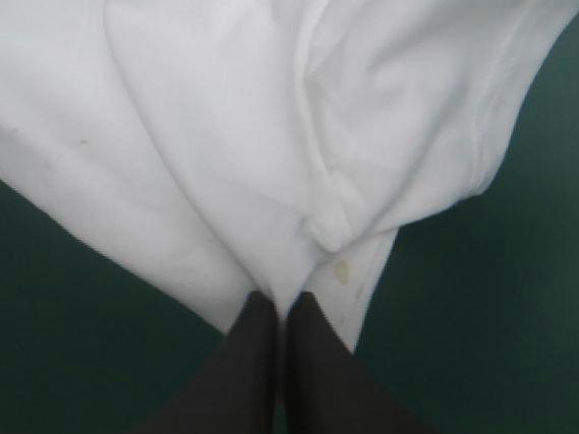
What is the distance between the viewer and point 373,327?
0.191 meters

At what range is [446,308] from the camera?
0.181 meters

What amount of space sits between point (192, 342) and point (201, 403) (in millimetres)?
146

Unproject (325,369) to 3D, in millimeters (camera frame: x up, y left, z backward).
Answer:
(-25, -6, -85)

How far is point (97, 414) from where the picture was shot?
0.244m

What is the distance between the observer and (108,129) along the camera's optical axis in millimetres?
141

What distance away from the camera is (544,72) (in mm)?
156

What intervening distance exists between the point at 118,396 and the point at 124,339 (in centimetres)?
3.1

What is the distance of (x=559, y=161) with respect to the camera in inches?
6.29

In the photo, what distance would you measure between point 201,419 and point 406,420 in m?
0.028

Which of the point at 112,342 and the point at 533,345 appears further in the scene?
the point at 112,342

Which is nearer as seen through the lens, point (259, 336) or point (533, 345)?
point (259, 336)

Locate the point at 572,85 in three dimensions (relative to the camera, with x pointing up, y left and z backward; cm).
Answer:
(4.0, -8.5, -15.4)

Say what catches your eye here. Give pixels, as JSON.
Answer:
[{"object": "stitched hem", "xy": [479, 128]}]

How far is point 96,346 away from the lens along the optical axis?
0.234m

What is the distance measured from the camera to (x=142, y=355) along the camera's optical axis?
22.7 cm

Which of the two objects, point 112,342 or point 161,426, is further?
point 112,342
